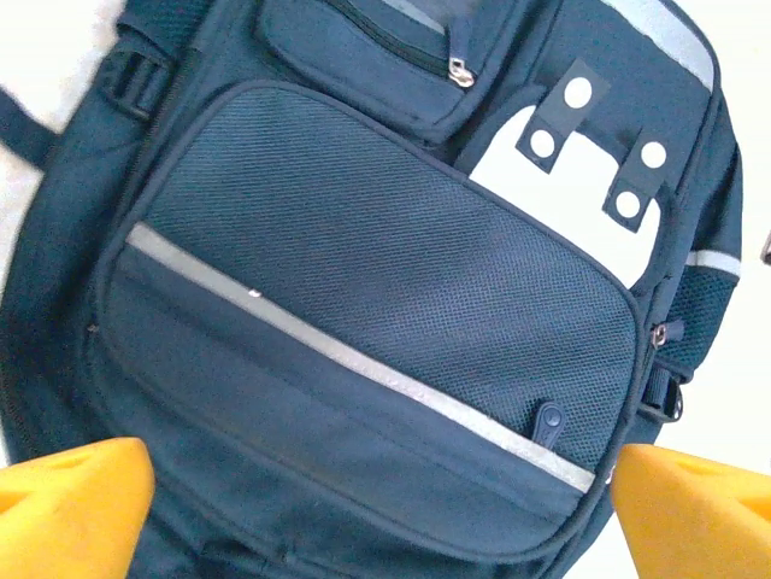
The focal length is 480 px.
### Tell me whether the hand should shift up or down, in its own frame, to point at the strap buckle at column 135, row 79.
up

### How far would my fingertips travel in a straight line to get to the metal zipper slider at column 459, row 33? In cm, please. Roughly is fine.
24

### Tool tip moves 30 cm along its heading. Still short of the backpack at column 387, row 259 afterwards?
No.

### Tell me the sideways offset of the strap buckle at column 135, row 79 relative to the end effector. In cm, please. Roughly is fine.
12 left

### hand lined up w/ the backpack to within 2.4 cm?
Yes.

